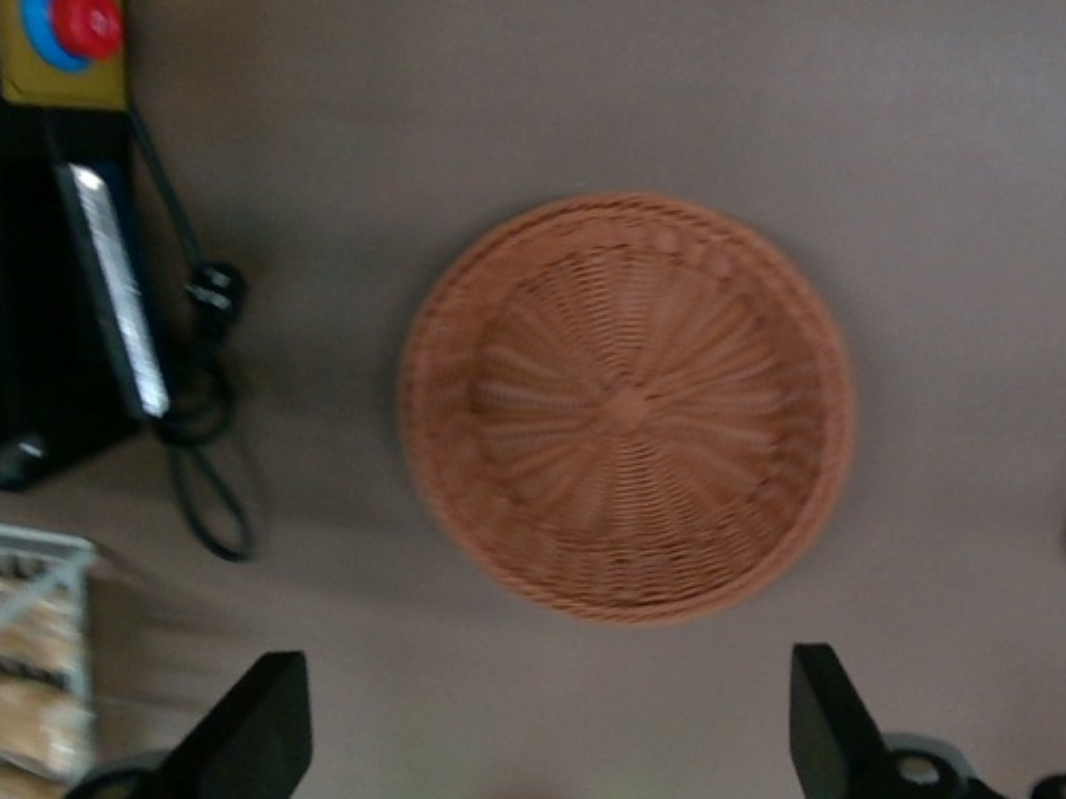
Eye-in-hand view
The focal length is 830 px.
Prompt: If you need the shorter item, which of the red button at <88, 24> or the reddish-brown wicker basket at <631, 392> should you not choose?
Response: the reddish-brown wicker basket

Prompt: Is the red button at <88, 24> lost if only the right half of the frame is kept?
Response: yes

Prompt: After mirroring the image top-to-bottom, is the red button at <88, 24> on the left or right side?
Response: left

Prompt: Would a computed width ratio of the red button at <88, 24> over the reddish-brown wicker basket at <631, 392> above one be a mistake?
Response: yes

